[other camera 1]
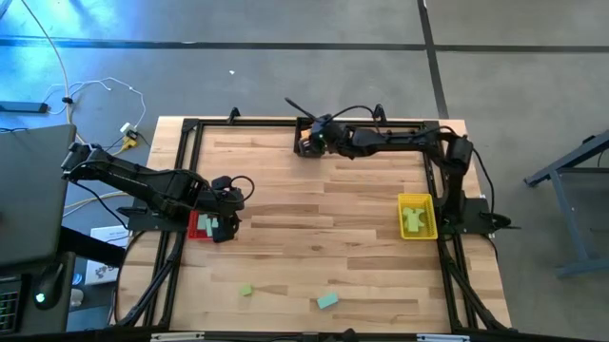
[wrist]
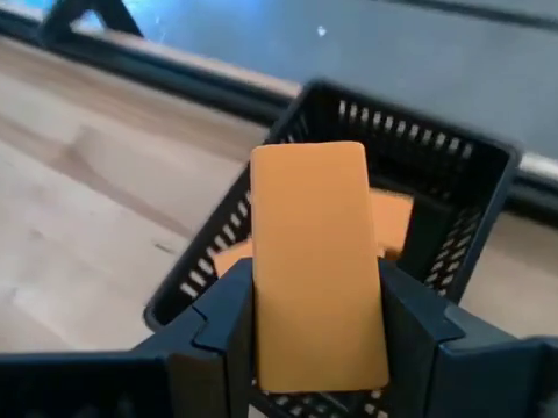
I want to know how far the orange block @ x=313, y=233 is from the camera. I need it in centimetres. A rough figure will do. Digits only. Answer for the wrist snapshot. 9
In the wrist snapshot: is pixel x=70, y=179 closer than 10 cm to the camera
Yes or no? No.
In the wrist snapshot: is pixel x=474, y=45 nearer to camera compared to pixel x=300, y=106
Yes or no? No.
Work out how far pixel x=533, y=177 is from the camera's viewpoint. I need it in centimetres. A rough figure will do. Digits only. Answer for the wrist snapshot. 21
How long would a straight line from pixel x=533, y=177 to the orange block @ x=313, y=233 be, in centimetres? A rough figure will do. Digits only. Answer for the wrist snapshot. 18
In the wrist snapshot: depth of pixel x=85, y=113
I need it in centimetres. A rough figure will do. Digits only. 31
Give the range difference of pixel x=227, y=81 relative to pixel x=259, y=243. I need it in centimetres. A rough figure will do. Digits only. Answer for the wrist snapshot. 19
